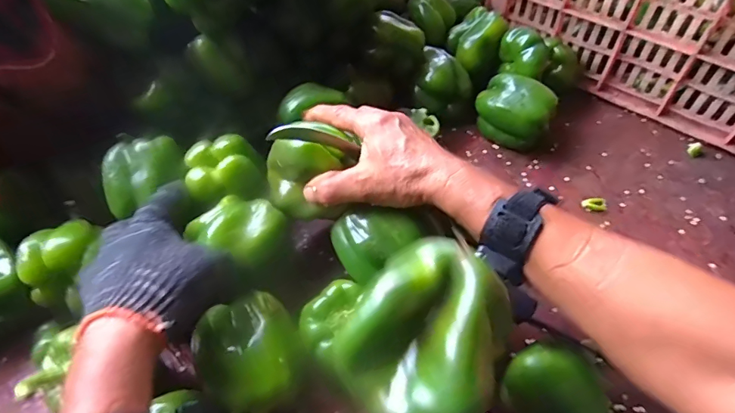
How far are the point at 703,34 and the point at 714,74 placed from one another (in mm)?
56

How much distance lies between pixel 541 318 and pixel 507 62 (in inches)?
13.88

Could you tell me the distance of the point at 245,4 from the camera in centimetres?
47.9

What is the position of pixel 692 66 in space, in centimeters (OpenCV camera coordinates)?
(37.8, -16.2, 50.7)

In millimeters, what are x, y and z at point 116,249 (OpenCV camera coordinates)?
(-180, 31, 312)

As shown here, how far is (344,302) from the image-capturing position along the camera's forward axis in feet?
1.16

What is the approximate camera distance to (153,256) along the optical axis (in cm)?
30.4

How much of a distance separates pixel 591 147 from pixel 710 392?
0.35 metres

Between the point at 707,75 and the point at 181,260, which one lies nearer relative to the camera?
the point at 181,260

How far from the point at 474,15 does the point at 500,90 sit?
124 millimetres

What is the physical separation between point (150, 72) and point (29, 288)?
0.24 m

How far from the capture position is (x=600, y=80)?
0.58 metres

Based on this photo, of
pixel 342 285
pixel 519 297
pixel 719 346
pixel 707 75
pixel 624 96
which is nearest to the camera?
pixel 719 346

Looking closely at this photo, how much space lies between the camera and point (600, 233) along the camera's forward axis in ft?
0.99

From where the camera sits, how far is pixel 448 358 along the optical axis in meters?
0.25

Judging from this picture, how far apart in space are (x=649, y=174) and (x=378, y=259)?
0.36 meters

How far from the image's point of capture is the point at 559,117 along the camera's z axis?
1.842 feet

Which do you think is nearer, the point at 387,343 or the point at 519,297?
the point at 387,343

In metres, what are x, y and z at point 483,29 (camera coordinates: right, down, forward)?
(0.148, -0.225, 0.553)

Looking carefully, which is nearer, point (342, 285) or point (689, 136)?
point (342, 285)

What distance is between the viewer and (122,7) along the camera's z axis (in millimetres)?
410

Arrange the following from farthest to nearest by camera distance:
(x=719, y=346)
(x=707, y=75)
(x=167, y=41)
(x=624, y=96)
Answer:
(x=624, y=96) → (x=707, y=75) → (x=167, y=41) → (x=719, y=346)

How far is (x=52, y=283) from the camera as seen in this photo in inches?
15.13
